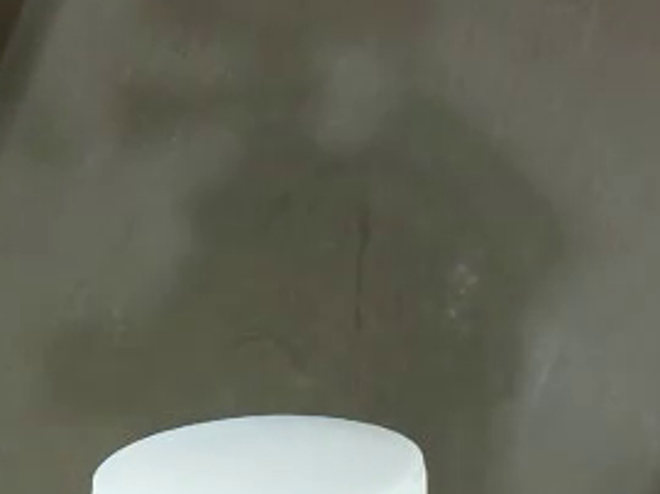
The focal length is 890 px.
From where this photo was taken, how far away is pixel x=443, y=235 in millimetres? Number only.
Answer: 261
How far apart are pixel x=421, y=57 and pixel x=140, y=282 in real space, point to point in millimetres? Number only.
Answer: 106
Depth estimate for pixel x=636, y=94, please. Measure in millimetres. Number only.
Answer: 255
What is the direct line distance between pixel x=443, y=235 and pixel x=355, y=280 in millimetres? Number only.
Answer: 29
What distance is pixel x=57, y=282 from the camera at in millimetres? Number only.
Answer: 262
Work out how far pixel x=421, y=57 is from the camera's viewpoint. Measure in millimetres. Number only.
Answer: 255
